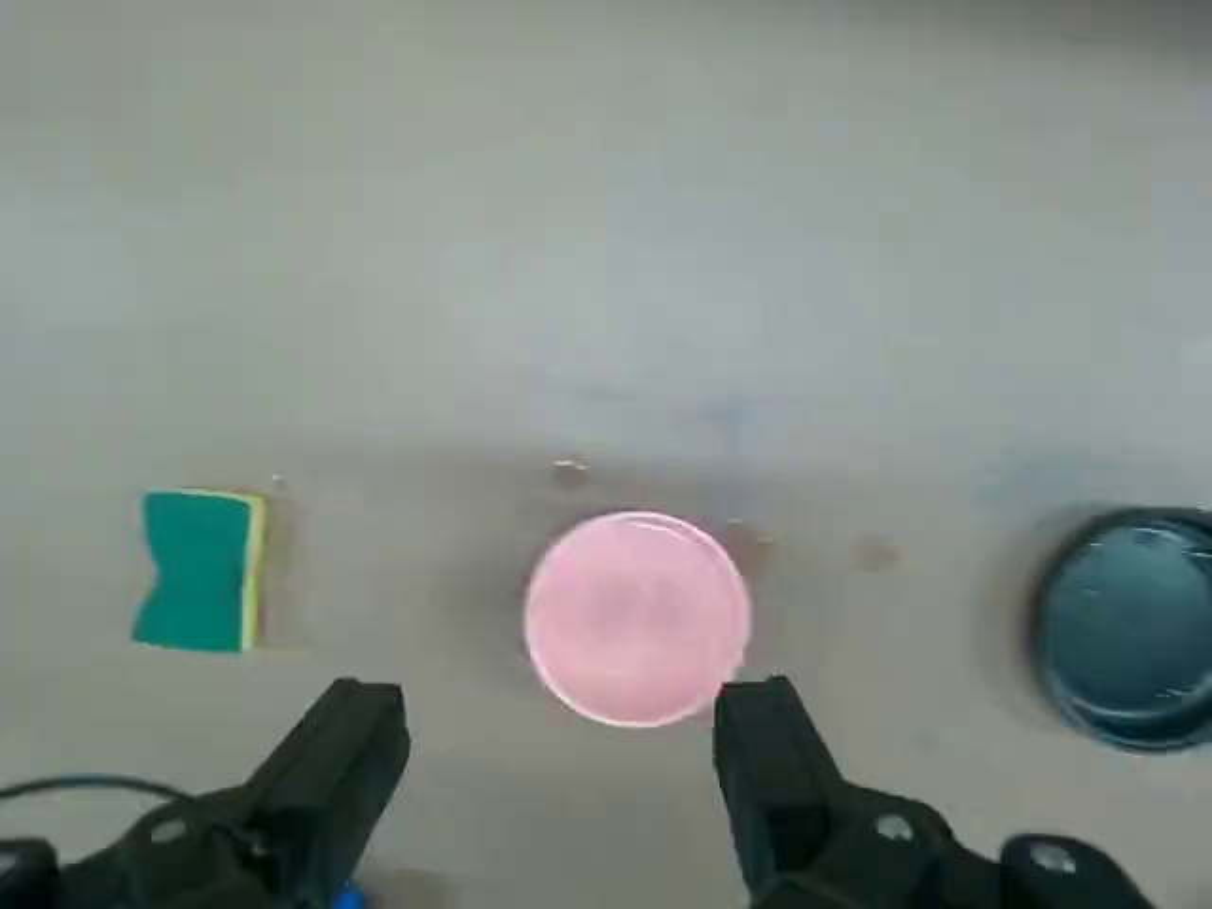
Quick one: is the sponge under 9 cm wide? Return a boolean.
true

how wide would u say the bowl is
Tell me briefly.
About 13.9 cm, judging by the image.

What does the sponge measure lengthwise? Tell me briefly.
Maybe 10.6 cm.

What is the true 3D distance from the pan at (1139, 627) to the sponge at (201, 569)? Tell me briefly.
About 63.0 cm apart.

